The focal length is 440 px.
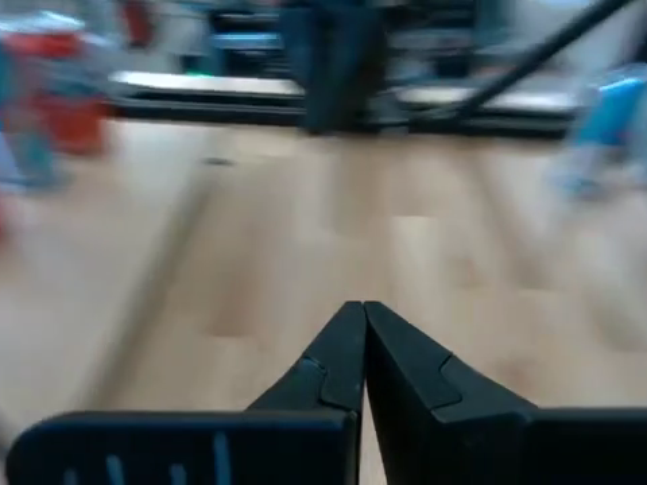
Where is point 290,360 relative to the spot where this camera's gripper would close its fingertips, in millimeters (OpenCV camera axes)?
(-35, 67, 211)

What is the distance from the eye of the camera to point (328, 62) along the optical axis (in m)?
0.259

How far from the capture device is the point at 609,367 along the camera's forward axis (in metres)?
0.324

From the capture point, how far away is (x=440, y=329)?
34.7 centimetres

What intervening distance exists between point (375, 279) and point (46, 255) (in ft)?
0.871

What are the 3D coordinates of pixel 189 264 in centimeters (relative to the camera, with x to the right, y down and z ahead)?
(-12.2, 2.0, 39.7)

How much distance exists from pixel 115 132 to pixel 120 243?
0.202 meters

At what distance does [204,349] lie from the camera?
0.325 metres

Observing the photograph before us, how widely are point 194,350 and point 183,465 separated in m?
0.307

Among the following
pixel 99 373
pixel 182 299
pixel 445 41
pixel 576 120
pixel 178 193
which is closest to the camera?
pixel 99 373

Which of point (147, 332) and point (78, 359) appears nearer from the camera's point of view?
point (78, 359)

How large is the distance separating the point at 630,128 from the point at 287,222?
0.366 meters

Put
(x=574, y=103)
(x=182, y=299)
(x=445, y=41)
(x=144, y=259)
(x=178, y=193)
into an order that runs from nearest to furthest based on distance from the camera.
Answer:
(x=445, y=41) < (x=144, y=259) < (x=182, y=299) < (x=178, y=193) < (x=574, y=103)

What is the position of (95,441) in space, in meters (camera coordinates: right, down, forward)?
(-0.019, 0.016, 0.035)

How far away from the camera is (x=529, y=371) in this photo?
1.045 ft

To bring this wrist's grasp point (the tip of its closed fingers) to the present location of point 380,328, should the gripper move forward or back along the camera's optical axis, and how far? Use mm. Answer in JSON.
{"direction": "back", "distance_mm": 22}

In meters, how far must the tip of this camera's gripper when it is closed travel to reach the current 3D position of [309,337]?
0.234

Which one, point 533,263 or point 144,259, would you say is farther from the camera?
point 533,263

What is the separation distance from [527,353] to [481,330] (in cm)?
3.7

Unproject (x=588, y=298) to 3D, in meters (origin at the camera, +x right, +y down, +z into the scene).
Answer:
(0.232, 0.049, 0.379)

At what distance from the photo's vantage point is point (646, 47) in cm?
54.1

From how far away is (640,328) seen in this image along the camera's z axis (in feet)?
1.162

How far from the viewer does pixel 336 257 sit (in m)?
0.410

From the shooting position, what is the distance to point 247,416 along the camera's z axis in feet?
0.114

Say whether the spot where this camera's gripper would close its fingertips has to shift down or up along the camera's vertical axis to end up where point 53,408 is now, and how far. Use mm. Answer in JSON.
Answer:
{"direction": "down", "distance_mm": 71}

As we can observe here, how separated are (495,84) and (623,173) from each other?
0.659 ft

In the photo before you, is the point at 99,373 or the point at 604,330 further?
the point at 604,330
